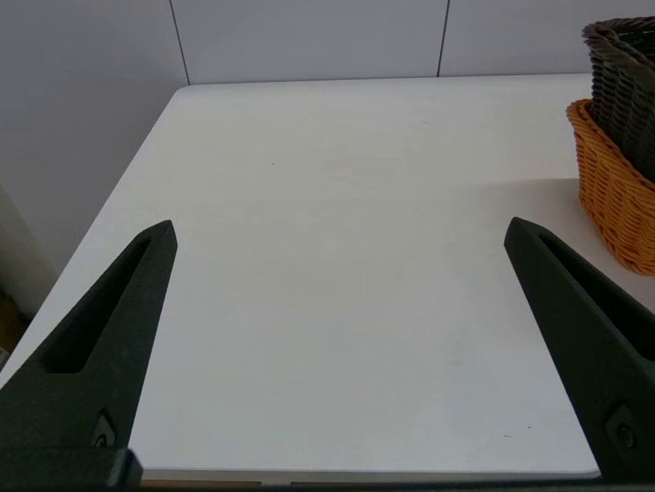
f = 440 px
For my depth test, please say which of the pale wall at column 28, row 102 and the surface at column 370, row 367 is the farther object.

the pale wall at column 28, row 102

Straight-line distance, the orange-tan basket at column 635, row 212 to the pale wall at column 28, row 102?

about 33.2 inches

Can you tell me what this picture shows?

A mostly empty table seen between two dark gripper fingers, with woven baskets at the right edge and a pale panelled wall behind.

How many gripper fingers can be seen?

There are two gripper fingers in view.

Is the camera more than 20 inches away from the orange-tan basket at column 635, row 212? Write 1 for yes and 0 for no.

0

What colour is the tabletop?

White

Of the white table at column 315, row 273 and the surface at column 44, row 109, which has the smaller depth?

the white table at column 315, row 273

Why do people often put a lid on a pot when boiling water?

A lid keeps the heat in, so the water boils faster.

